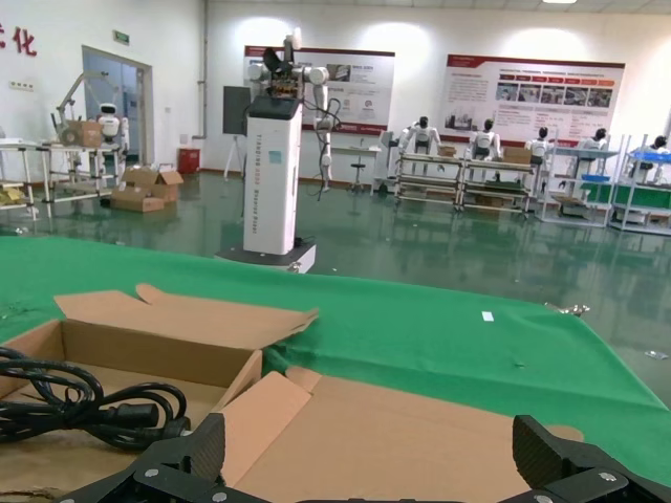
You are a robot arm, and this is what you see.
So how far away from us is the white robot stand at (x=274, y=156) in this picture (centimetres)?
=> 247.2 cm.
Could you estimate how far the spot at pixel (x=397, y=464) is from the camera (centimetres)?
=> It's roughly 34.7 cm from the lens.
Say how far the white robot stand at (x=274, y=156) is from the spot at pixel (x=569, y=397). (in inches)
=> Roughly 87.8 in.
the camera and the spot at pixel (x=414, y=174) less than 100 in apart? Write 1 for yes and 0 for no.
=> 0
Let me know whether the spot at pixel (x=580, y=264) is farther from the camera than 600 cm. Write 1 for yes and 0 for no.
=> 0
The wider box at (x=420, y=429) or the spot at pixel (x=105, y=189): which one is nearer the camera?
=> Looks like the wider box at (x=420, y=429).
